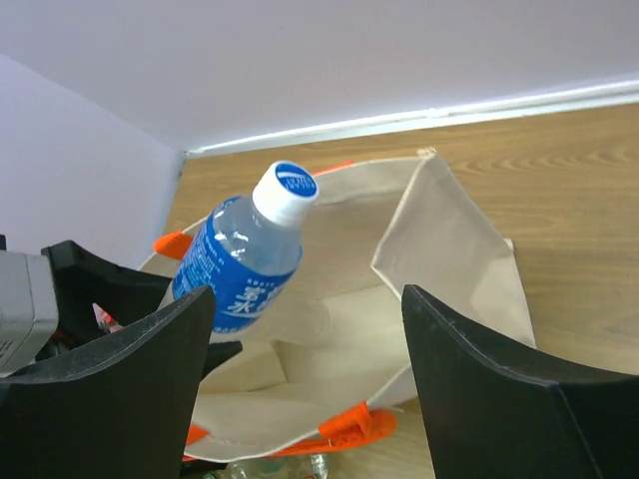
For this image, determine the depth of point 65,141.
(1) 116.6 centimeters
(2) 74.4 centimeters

(2) 74.4 centimeters

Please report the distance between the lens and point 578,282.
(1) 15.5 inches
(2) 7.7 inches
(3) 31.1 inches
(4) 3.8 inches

(1) 15.5 inches

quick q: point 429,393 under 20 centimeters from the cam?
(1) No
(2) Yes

(2) Yes

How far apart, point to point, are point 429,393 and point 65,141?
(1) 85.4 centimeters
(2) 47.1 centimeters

(1) 85.4 centimeters

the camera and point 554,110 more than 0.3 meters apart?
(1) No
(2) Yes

(2) Yes

